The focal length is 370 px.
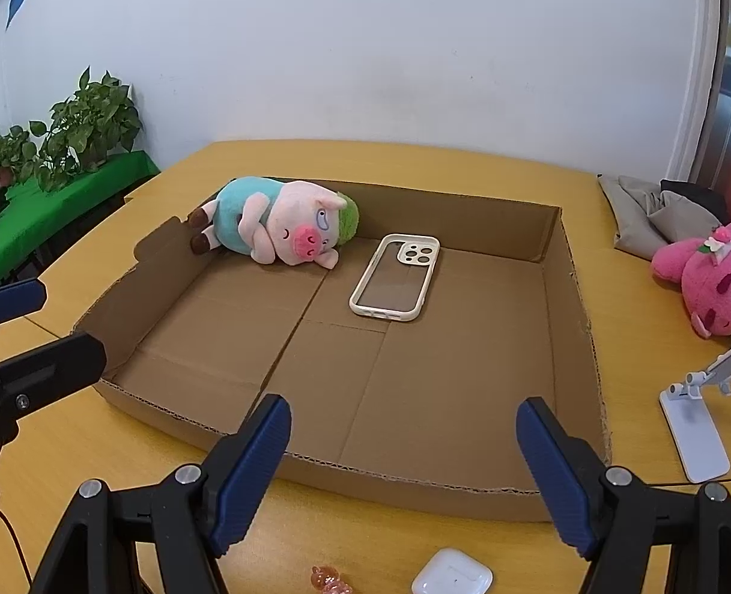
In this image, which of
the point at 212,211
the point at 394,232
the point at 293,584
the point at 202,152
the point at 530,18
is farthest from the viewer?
the point at 202,152

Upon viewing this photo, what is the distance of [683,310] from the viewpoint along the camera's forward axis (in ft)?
1.180

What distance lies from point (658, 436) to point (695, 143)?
84.2 centimetres

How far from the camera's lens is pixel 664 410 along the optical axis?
25.1 cm

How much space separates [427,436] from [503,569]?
119mm

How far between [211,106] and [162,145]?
0.881 ft

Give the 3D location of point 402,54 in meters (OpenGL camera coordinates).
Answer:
(0.072, 0.564, -0.718)

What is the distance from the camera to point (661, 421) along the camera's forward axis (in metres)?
0.247

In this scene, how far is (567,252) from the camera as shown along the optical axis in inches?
12.66

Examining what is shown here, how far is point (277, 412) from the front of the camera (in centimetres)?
10.6

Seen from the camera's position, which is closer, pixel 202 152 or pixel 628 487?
pixel 628 487

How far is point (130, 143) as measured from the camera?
991 mm

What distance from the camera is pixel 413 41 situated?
2.266ft

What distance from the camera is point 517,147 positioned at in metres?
0.783

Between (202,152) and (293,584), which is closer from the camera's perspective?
(293,584)

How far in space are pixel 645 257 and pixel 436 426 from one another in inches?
17.77

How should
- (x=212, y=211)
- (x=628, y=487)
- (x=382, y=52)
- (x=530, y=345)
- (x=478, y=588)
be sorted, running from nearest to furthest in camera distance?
(x=628, y=487) → (x=478, y=588) → (x=530, y=345) → (x=212, y=211) → (x=382, y=52)

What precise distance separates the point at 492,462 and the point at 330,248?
0.301m

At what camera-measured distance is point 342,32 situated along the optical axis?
71.4cm

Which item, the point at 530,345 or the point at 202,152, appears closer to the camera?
the point at 530,345

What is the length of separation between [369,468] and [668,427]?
0.917ft

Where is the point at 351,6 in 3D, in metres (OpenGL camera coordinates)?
(-0.055, 0.681, -0.665)

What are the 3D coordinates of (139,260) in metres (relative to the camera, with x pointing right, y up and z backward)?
(-0.247, 0.038, -0.344)
